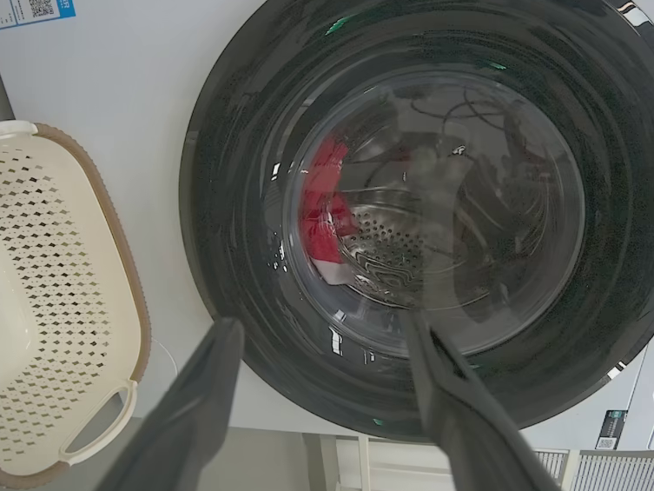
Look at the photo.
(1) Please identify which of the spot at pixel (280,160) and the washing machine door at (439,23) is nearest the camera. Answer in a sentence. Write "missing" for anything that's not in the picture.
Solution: The nearer to the camera, of the spot at pixel (280,160) and the washing machine door at (439,23), is the washing machine door at (439,23).
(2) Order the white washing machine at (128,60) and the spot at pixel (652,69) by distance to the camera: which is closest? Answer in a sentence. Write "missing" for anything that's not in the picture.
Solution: Of the two, the white washing machine at (128,60) and the spot at pixel (652,69), the one nearest the camera is the spot at pixel (652,69).
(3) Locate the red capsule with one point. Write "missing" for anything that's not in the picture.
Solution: missing
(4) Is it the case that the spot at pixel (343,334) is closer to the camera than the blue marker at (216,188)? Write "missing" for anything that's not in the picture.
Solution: missing
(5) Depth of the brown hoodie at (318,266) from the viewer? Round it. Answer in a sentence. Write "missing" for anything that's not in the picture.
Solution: missing
